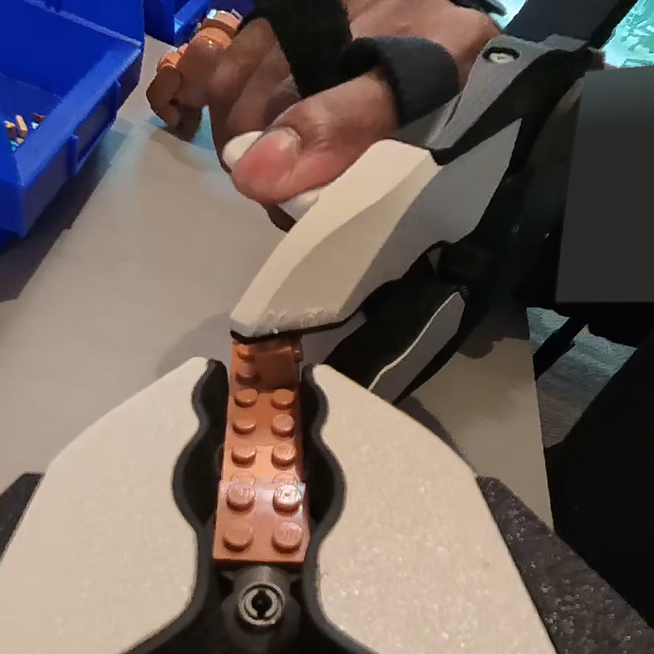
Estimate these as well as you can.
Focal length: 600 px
1. How much farther than point (121, 633) is point (610, 26) from the camera?
~778 mm
2. What is the depth value of point (32, 197)?
~268 mm
3. distance camera point (652, 607)
~232 mm
4. distance point (258, 428) and point (610, 26)
~875 mm
